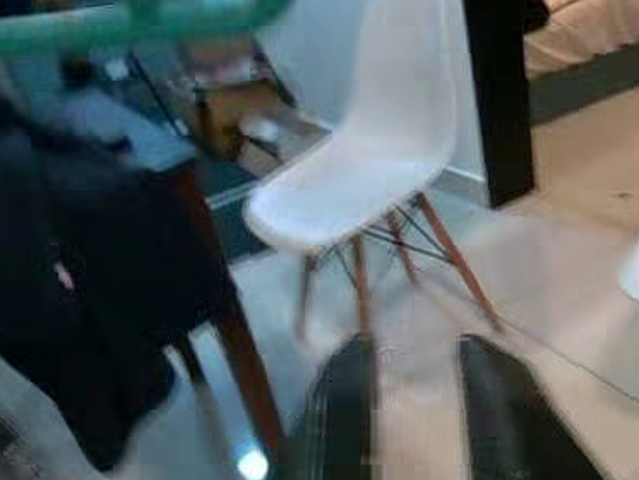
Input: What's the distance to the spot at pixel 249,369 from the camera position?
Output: Seen from the camera, the spot at pixel 249,369 lies at a depth of 97.0 centimetres.
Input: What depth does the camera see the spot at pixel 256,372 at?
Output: Seen from the camera, the spot at pixel 256,372 lies at a depth of 98.5 centimetres.
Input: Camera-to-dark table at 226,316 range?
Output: Measured from the camera, the dark table at 226,316 is 92.6 centimetres away.
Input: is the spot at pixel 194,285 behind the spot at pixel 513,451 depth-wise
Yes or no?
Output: yes
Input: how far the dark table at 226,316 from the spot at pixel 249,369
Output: As the crow flies, the dark table at 226,316 to the spot at pixel 249,369 is 9.4 centimetres.
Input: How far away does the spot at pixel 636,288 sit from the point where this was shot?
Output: The picture puts the spot at pixel 636,288 at a depth of 81.3 centimetres.
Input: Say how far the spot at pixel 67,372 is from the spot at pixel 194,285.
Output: The real-world distance between the spot at pixel 67,372 and the spot at pixel 194,285 is approximately 17.6 centimetres.
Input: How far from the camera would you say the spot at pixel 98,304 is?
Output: The z-distance from the camera to the spot at pixel 98,304 is 80.0 centimetres.
